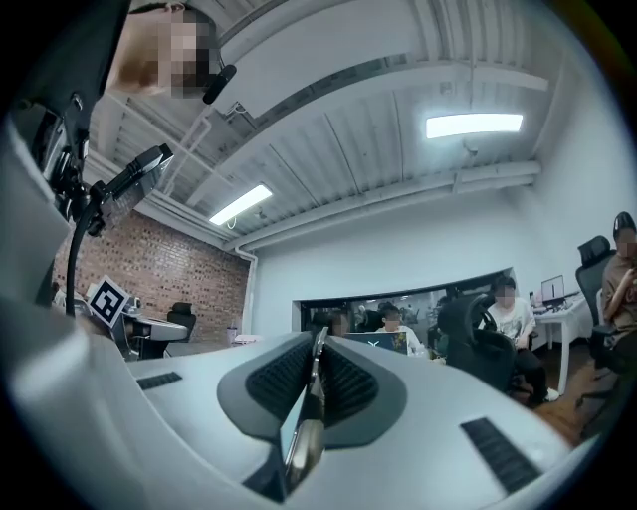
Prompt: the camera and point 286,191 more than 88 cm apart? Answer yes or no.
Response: Yes

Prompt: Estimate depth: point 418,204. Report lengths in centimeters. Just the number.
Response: 203

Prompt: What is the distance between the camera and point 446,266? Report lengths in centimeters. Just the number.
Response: 164

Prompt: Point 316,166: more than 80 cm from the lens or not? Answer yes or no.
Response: Yes

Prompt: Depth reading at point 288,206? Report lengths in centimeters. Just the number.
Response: 245

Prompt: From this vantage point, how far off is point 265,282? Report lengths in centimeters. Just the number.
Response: 280

